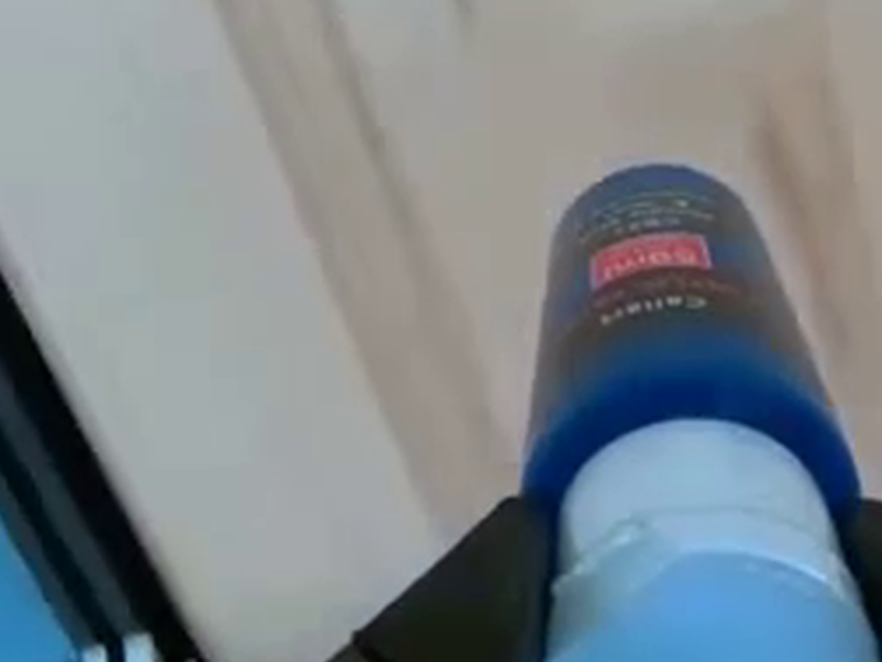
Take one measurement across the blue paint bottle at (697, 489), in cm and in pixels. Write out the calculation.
True size ≈ 2.9 cm
Edge pixels: (541, 505), (855, 473)
Size in pixels = √((855 - 541)² + (505 - 473)²) = 316 px
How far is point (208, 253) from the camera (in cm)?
25.5
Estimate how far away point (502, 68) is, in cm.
24.1
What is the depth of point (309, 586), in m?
0.285
